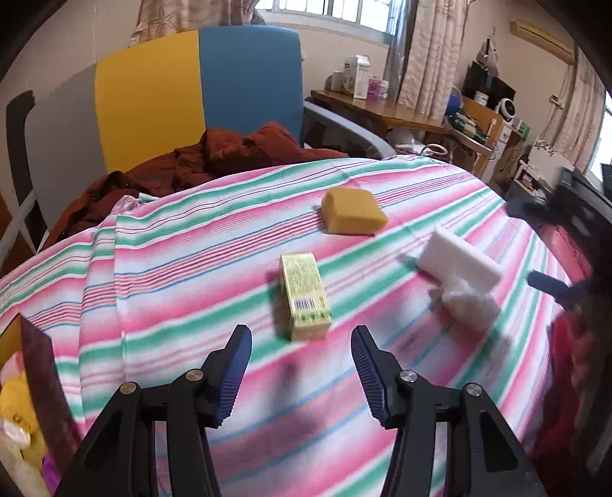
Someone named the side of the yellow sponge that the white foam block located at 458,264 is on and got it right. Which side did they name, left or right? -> right
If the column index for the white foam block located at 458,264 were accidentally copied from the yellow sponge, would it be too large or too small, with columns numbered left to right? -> too small
